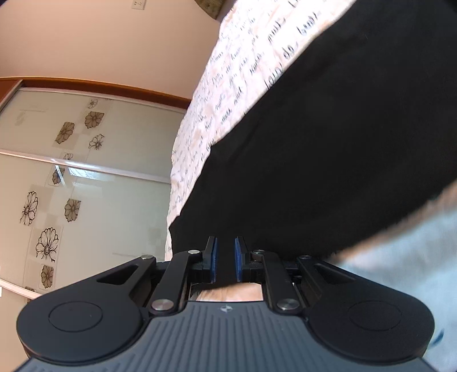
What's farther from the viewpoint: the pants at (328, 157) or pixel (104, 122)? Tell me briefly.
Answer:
Probably pixel (104, 122).
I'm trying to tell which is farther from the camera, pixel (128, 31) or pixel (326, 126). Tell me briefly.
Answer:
Probably pixel (128, 31).
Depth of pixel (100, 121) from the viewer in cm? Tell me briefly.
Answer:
129 centimeters.
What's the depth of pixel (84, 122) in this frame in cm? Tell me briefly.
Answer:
123 centimeters or so.
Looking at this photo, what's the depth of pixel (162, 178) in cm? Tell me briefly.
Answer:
Maybe 124 centimeters.
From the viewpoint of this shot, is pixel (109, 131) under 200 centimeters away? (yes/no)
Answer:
yes
